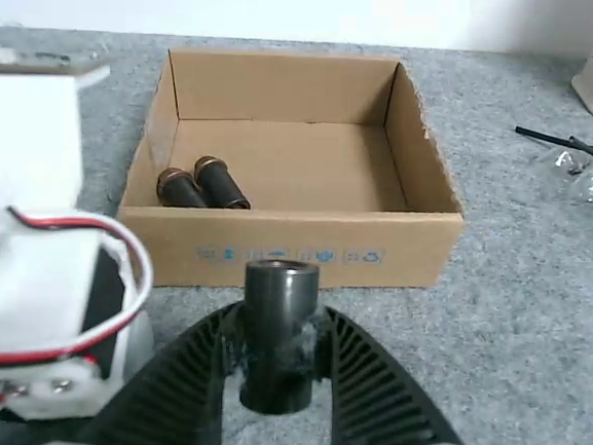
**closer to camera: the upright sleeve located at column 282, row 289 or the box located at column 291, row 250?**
The upright sleeve.

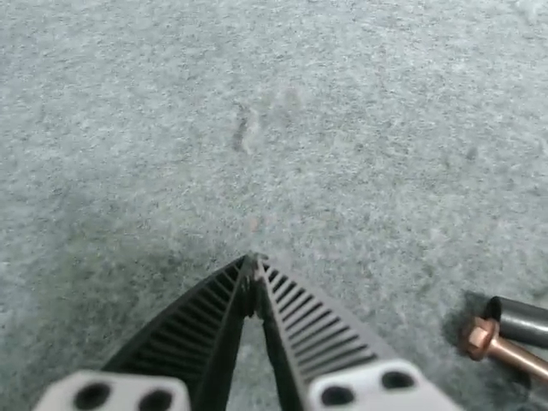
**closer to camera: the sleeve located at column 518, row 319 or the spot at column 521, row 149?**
The sleeve located at column 518, row 319.

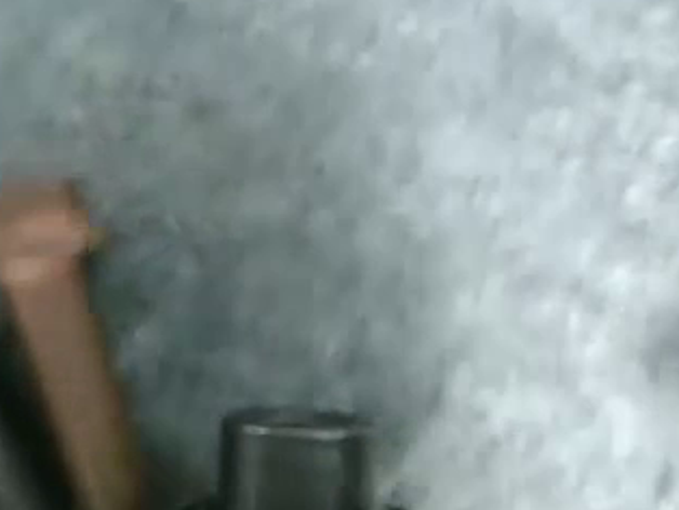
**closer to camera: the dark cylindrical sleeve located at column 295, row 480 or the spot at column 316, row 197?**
The dark cylindrical sleeve located at column 295, row 480.

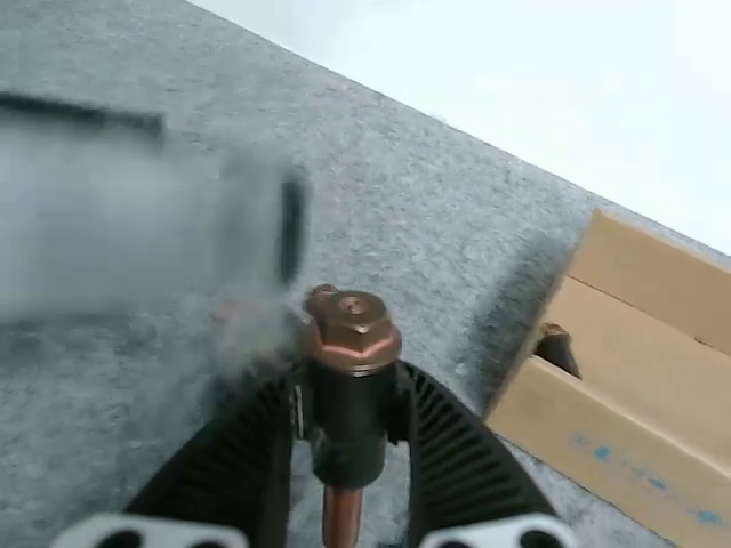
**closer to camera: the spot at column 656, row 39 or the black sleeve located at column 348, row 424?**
The black sleeve located at column 348, row 424.

